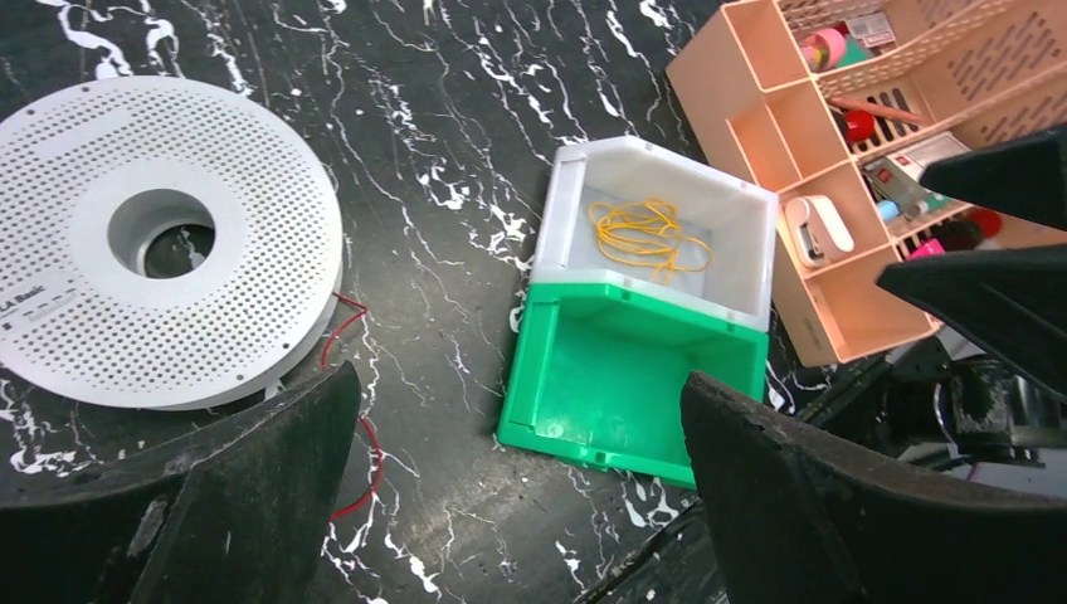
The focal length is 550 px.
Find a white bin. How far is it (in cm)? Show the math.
Position in the image: (617, 170)
Opposite edges: (547, 202), (773, 250)
Apparent size = sqrt((773 - 547)^2 + (250 - 202)^2) = 231 px
Actual size: about 18.5 cm
Depth = focal length * actual size / apparent size = 550 * 18.5 / 231 = 44.0 cm
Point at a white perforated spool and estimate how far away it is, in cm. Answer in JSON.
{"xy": [120, 339], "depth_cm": 29.4}
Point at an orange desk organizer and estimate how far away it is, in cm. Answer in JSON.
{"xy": [968, 69], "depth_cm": 58.1}
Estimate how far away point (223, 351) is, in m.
0.309
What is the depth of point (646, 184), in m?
0.457
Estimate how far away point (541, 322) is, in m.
0.401
